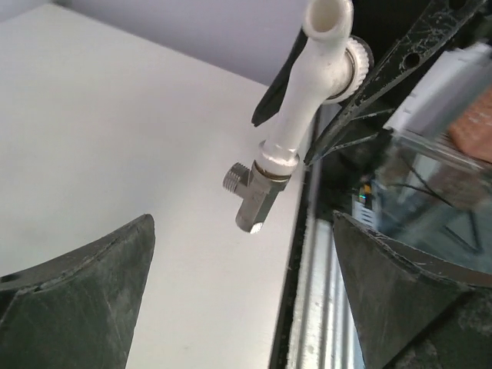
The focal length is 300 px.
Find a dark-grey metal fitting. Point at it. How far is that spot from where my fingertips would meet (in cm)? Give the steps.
Where the fingertips would meet: at (243, 222), depth ≈ 14.9 cm
Dark-grey metal fitting: at (258, 188), depth ≈ 19.2 cm
Forward = object depth - fingertip depth = 19.2 - 14.9 = 4.3 cm
Right of the fingertips ≈ 0.9 cm
Down from the fingertips ≈ -1.6 cm
Straight-line distance = √(forward² + right² + down²) = √(4.3² + 0.9² + (-1.6)²) = 4.7 cm
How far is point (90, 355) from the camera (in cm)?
8.7
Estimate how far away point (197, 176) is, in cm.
51.1
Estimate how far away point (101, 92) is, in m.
0.581
